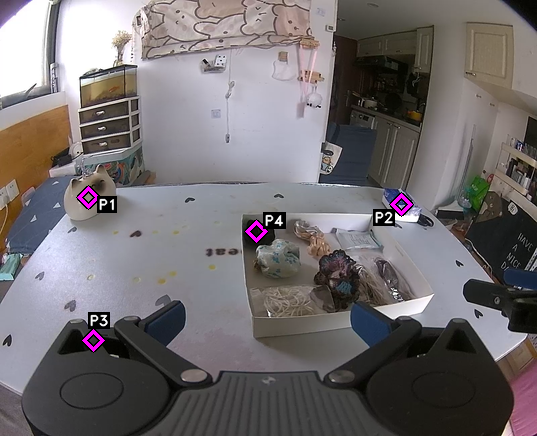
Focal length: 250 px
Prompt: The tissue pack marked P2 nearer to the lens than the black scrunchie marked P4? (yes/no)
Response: No

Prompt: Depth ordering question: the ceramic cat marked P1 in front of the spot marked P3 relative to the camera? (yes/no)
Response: No

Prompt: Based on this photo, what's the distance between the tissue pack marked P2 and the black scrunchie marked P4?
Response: 0.427 m

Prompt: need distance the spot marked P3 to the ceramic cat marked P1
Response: 0.664 m

